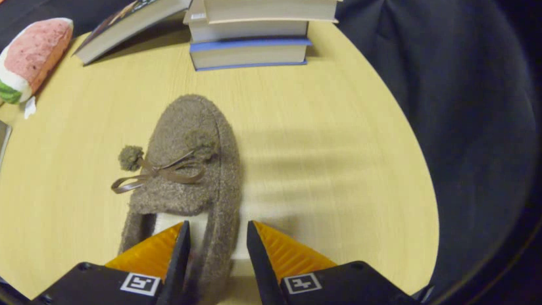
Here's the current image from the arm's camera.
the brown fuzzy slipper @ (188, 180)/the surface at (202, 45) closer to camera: The brown fuzzy slipper @ (188, 180).
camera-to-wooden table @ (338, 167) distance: 21.0 centimetres.
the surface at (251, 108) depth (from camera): 23.9 centimetres.
